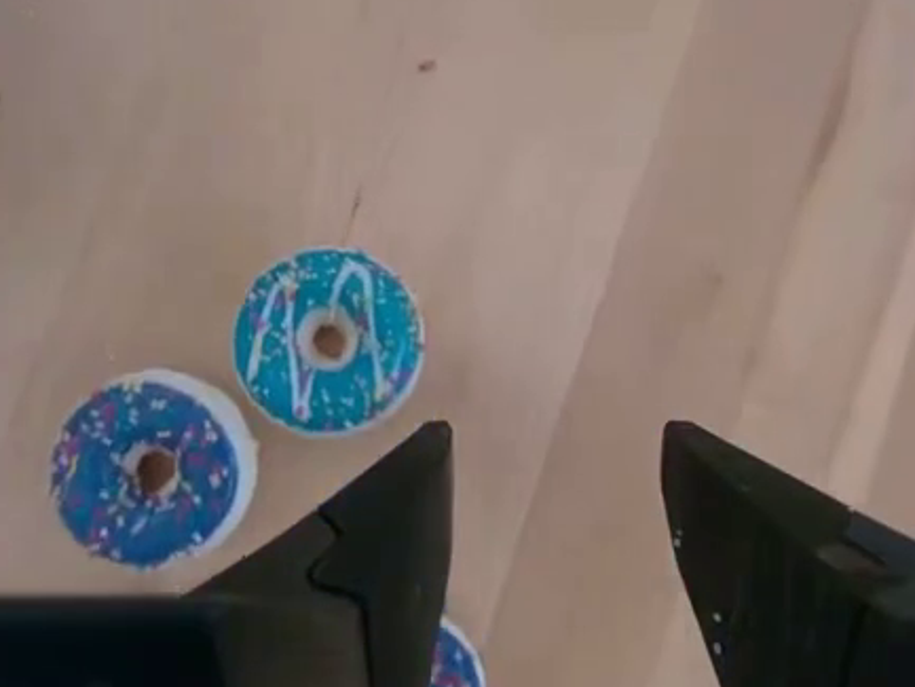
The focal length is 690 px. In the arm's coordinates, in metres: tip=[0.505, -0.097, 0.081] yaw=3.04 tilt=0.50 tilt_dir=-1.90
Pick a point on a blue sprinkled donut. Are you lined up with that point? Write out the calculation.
Blue sprinkled donut: at (324, 387)
Spot straight below the gripper: (480, 449)
Error right in the picture ≈ -0.042 m
Error up in the picture ≈ 0.016 m
Picture right, in the arm's axes = (cos(yaw), sin(yaw)) = (cos(3.04), sin(3.04)) = (-0.995, 0.101)
Picture up, in the arm's axes = (-sin(yaw), cos(yaw)) = (-0.101, -0.995)
Move = error right * picture right + error up * picture up = -0.042 * (-0.995, 0.101) + 0.016 * (-0.101, -0.995) = (0.040, -0.020) m
New position = tip + move = (0.505, -0.097) + (0.040, -0.020) = (0.545, -0.117) m
Distance to move = sqrt(0.040^2 + (-0.020)^2) = 0.045 m
Lined up (within 0.02 m)? 0.045 >= 0.02, so no
